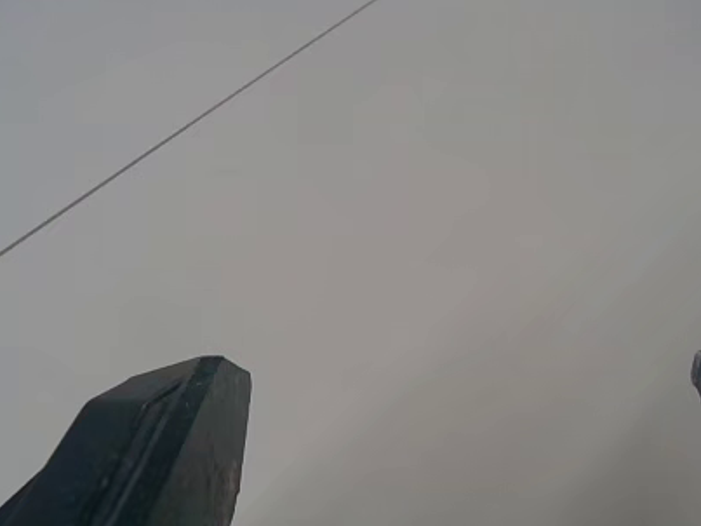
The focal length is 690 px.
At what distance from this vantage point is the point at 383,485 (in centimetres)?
14.0

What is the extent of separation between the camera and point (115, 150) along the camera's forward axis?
25.5cm

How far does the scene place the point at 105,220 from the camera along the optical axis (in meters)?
0.233

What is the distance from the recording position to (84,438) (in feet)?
0.223

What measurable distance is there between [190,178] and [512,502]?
15.5 centimetres

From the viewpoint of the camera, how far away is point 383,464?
5.65 inches

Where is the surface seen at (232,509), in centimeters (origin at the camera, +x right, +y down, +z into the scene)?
(-1.6, 3.4, 9.3)

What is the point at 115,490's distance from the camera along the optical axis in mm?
61

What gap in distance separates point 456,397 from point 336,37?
169 millimetres

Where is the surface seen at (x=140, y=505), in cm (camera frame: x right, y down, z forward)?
(-1.9, 2.2, 6.1)

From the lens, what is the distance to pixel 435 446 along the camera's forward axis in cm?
14.4

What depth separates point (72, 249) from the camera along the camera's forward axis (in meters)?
0.227

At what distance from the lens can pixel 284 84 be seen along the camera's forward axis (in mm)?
258

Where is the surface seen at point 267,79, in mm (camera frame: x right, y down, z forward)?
(-30, -67, 263)

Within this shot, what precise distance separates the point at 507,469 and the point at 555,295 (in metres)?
0.048
